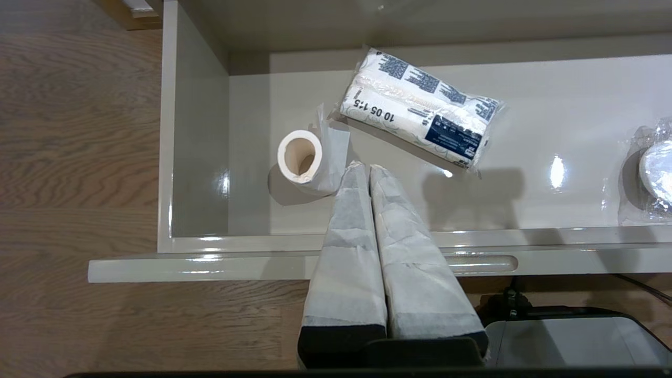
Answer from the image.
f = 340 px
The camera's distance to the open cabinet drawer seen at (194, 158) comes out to 40 cm.
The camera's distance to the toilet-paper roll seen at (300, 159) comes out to 43 cm.
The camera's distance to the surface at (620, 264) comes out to 26 cm.
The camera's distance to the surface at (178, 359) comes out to 88 cm.
